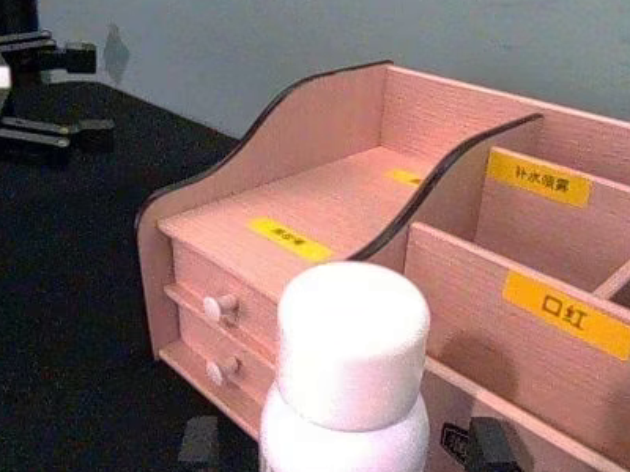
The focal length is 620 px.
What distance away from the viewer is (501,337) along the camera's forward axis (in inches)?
9.95

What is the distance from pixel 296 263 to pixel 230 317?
4.3 cm

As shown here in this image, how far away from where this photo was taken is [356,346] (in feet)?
0.426

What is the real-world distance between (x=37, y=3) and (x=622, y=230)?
0.918 meters

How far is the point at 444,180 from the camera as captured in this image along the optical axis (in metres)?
0.277

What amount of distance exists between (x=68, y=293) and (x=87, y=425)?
0.405ft

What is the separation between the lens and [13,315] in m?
0.374

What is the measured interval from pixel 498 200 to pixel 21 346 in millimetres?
272

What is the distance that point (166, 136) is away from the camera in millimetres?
667

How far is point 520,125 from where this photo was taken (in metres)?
0.311

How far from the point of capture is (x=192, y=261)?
0.306 metres

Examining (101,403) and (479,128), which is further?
(479,128)

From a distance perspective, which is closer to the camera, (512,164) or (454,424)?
(454,424)

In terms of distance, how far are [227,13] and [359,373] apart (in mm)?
557

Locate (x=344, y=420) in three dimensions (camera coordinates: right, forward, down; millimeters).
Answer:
(7, 139, 41)

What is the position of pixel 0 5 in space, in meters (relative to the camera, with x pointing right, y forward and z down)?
(-0.446, 0.876, -0.328)

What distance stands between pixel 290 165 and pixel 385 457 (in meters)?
0.239

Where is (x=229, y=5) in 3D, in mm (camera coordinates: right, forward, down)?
(-85, 614, -228)

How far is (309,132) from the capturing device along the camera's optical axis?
36.4 centimetres

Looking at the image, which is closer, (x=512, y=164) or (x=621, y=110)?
(x=512, y=164)

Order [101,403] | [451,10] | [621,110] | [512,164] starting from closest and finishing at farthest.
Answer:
1. [512,164]
2. [101,403]
3. [621,110]
4. [451,10]

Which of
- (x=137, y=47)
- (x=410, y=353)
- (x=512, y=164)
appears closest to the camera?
(x=410, y=353)

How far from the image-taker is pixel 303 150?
0.365m
